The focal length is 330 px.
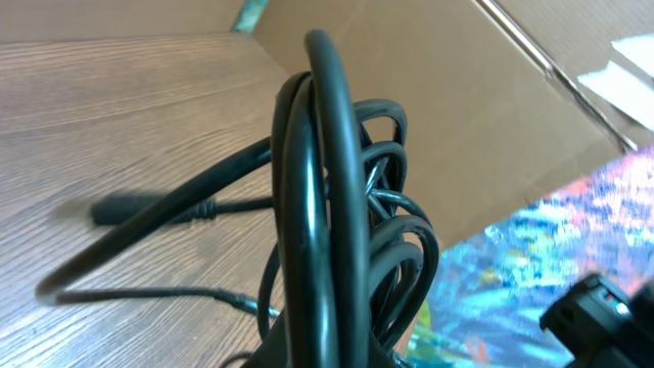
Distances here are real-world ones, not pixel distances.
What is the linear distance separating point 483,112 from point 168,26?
2.295 ft

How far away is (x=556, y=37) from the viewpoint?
604mm

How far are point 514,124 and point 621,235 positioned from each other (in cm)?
33.2

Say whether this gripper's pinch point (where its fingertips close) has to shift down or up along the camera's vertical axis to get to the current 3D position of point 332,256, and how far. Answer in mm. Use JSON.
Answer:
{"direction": "up", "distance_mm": 20}

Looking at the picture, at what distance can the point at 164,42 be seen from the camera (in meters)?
0.694

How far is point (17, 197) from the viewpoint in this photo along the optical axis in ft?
1.289

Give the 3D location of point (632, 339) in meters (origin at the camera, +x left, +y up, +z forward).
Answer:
(-0.146, -0.074, 0.158)

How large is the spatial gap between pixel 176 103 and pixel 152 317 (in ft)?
1.273

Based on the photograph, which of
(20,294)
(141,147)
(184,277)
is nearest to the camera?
(20,294)

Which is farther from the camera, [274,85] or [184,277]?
[274,85]

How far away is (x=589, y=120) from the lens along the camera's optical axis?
2.067 feet

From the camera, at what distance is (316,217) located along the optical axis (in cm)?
6.5

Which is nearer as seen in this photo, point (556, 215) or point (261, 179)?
point (261, 179)

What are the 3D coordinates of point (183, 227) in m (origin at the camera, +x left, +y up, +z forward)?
(0.216, -0.064, 0.494)

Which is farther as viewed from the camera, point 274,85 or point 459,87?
point 274,85

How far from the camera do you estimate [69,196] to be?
0.426 m

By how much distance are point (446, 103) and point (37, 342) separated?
0.776 m

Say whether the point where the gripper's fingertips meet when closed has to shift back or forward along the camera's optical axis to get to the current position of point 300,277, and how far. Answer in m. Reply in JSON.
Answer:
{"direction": "back", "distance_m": 0.033}

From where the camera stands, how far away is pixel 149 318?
15.86 inches

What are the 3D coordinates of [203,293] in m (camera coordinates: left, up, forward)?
(0.172, -0.151, 0.457)

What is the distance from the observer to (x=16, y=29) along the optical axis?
0.491 meters

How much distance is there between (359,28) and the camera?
0.773 metres

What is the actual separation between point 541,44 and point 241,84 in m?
0.621

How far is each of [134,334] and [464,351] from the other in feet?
3.196

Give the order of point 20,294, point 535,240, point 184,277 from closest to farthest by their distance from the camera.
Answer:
point 20,294
point 184,277
point 535,240

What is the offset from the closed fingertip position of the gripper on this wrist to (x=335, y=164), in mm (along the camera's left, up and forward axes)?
(-2, 38, -30)

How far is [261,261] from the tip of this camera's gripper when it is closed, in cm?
46.5
